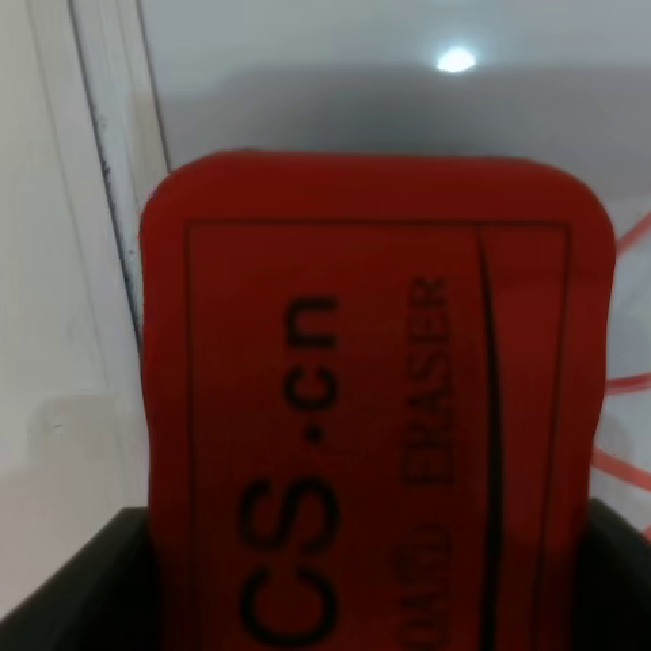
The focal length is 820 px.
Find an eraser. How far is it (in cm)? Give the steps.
Position in the image: (372, 407)
Endpoints: (144, 400), (601, 400)
Apparent size = 601 - 144 = 457 px
Actual size ~ 5.1 cm
Depth = focal length * actual size / apparent size = 820 * 5.1 / 457 = 9.2 cm
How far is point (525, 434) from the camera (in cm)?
9.2
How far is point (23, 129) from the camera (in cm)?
12.3
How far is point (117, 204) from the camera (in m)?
0.125
